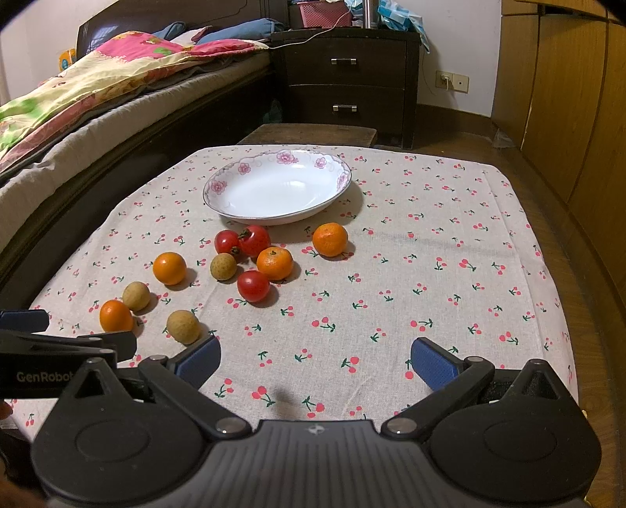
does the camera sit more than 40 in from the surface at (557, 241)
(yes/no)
No.
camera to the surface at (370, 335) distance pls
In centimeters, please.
Depth: 22.2 cm.
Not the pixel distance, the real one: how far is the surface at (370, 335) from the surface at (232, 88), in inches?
Estimated: 33.1 in.
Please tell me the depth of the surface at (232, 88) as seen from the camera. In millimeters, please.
Approximately 727 mm.
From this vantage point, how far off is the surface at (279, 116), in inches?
Roughly 40.9 in from the viewpoint.
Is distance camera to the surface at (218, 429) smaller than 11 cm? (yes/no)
Yes.
